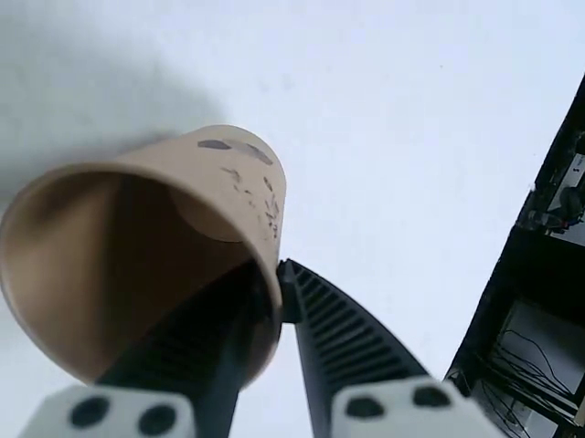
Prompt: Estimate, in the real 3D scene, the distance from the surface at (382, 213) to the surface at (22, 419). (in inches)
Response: 8.5 in

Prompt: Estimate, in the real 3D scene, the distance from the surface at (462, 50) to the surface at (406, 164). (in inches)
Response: 3.5 in

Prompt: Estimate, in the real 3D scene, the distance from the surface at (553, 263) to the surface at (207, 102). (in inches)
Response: 73.8 in

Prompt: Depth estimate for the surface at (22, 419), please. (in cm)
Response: 16.6 cm

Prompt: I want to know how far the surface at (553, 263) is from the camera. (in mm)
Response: 1677 mm

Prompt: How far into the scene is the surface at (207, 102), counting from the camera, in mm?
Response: 182 mm

